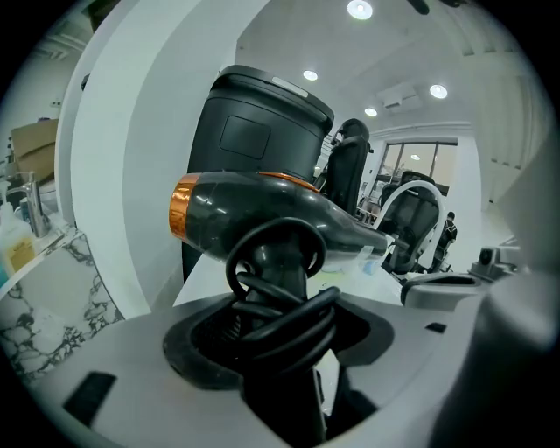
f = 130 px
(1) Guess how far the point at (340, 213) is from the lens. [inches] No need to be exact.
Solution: Roughly 4 in from the viewpoint.
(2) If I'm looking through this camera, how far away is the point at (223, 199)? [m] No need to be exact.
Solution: 0.09 m from the camera.
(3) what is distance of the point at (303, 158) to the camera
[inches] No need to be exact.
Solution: It's roughly 20 in from the lens.
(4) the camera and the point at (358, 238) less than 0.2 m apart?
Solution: yep
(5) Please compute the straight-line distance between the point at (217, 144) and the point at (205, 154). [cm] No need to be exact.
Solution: Around 5 cm.
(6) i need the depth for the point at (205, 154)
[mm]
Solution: Maybe 394 mm.
